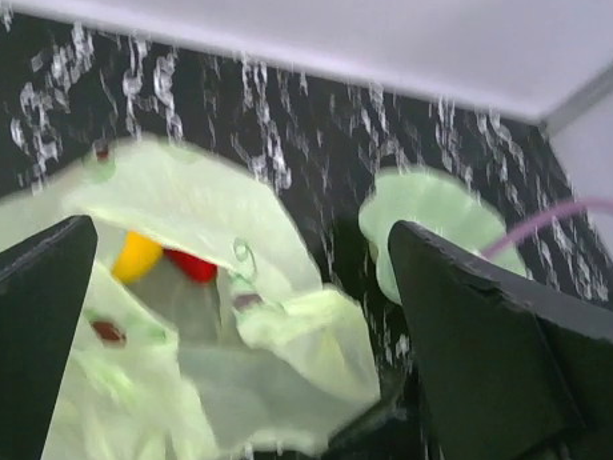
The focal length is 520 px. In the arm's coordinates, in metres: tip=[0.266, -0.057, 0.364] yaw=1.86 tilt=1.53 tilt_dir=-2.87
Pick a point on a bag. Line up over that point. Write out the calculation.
Bag: at (200, 376)
Where the gripper would land: (81, 440)
Error right in the image ≈ 0.096 m
Error up in the image ≈ 0.059 m
Image right, in the arm's axes = (cos(yaw), sin(yaw)) = (cos(1.86), sin(1.86)) = (-0.285, 0.958)
Image up, in the arm's axes = (-sin(yaw), cos(yaw)) = (-0.958, -0.285)
Move = error right · image right + error up · image up = 0.096 · (-0.285, 0.958) + 0.059 · (-0.958, -0.285) = (-0.084, 0.075) m
New position = tip + move = (0.266, -0.057) + (-0.084, 0.075) = (0.182, 0.018) m
Distance to move = √((-0.084)² + 0.075²) = 0.113 m
Lined up before moving (within 0.02 m)? 0.113 ≥ 0.02, so no
